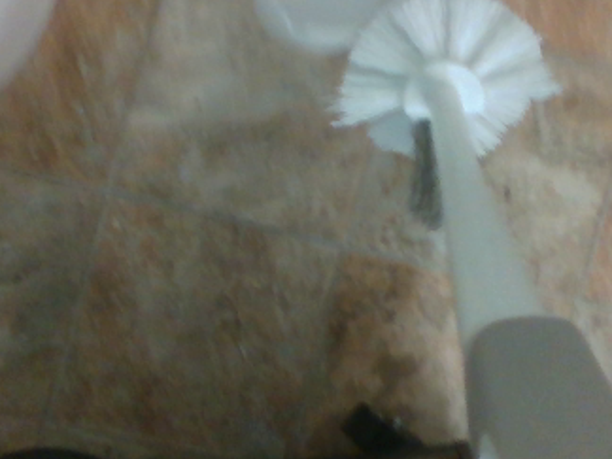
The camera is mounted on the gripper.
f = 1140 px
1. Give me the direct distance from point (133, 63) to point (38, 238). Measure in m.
The distance is about 0.139 meters.
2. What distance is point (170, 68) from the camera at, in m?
Estimated at 0.795 meters.
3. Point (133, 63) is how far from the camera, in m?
It's 0.792 meters away.
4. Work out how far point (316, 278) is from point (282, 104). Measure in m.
My estimate is 0.126 meters.
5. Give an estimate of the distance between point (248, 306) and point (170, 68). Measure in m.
approx 0.177 meters
